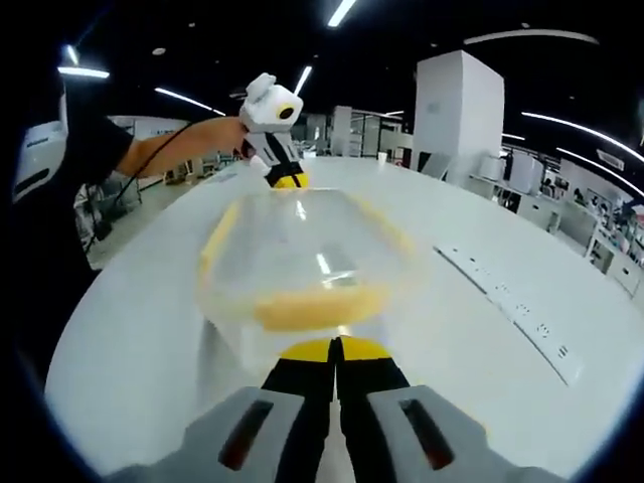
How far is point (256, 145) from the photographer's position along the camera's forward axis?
0.839ft

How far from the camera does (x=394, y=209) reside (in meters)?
0.476

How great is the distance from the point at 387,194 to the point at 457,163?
95.52 inches

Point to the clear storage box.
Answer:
(307, 272)

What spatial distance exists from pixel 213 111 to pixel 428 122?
6151mm

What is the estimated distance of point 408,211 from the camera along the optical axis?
469 millimetres

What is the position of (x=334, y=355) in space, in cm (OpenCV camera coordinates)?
(0.0, 5.5, 9.6)

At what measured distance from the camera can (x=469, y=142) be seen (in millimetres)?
2196

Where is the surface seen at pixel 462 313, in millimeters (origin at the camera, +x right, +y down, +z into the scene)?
(135, 72, 187)

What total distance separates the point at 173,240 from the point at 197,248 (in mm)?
75

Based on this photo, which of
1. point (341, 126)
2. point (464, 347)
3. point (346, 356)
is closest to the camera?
point (346, 356)

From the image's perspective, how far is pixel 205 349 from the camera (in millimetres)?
137

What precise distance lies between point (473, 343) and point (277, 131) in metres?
0.365

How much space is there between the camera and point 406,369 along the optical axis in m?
0.136

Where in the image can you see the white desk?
(131, 332)

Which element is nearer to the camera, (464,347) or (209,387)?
(209,387)

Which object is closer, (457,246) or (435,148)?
(457,246)

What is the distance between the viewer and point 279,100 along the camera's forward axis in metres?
0.226

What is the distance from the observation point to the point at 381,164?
1.380 metres
